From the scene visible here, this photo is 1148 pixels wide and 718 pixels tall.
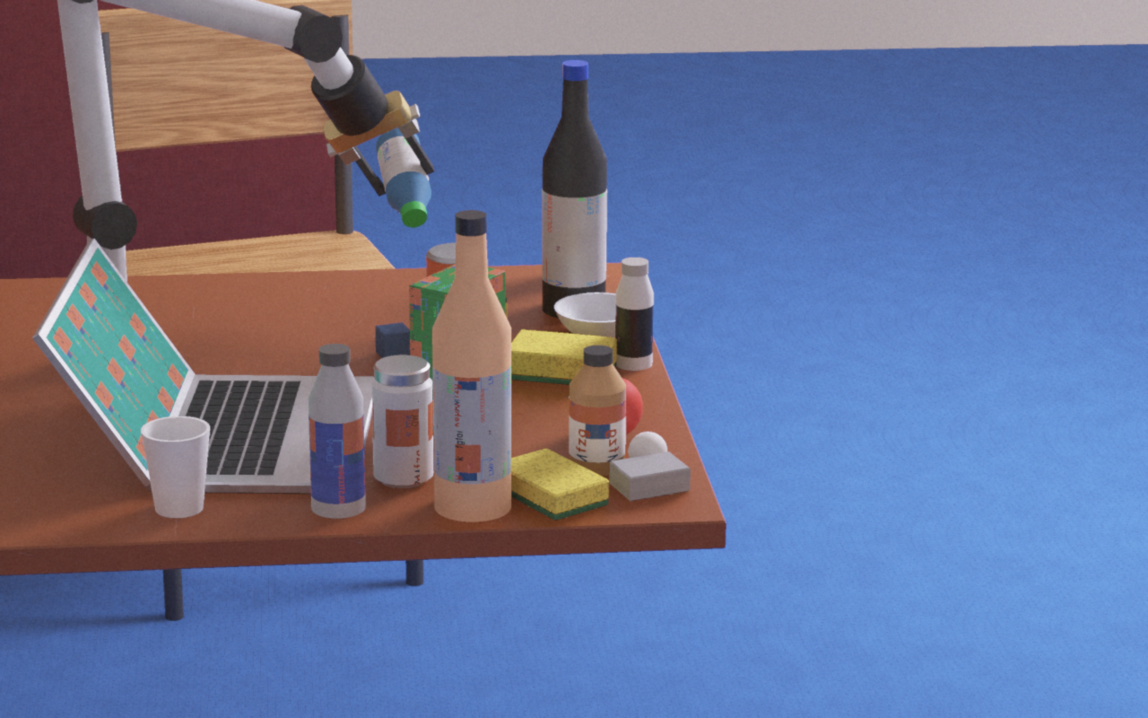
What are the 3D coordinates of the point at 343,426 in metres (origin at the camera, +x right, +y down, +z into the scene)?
(-0.223, 0.065, 2.579)

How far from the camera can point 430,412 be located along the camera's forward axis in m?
2.667

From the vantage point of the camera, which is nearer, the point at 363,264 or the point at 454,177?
the point at 363,264

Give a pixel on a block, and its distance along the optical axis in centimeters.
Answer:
(649,476), 265.3 centimeters

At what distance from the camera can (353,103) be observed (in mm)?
3000

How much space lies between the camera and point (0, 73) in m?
4.484

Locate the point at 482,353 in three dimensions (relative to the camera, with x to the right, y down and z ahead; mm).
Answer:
(-87, -6, 2546)

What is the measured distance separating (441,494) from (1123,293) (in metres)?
3.179

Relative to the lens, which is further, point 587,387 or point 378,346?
point 378,346

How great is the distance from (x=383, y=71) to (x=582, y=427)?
4627 millimetres

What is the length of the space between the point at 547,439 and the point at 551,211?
41.0 cm

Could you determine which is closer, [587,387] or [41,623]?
[587,387]

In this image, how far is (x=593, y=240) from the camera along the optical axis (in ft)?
10.283

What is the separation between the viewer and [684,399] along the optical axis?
4931 millimetres

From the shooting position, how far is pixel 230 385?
291.6 cm

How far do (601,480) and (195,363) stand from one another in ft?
1.980

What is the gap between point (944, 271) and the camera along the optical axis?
5645 millimetres

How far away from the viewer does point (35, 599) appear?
4116 mm

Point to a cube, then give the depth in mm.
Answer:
(392, 339), 3016 mm
